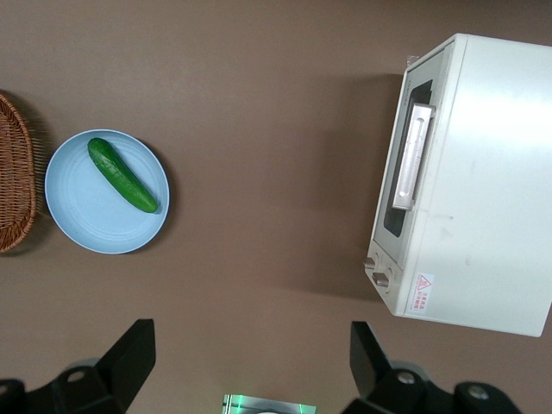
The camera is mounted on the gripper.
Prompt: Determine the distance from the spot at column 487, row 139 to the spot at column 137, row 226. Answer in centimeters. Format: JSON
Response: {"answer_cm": 57.6}

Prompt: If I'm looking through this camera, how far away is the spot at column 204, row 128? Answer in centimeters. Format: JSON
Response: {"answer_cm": 59.9}

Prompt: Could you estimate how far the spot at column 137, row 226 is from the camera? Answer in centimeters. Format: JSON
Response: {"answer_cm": 62.1}

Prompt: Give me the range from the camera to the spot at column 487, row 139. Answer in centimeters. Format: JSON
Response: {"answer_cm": 39.6}

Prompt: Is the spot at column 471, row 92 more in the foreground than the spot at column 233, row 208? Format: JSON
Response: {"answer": true}

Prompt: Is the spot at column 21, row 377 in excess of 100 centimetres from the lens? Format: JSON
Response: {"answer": false}

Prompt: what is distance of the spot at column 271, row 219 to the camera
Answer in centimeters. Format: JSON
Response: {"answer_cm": 62.7}

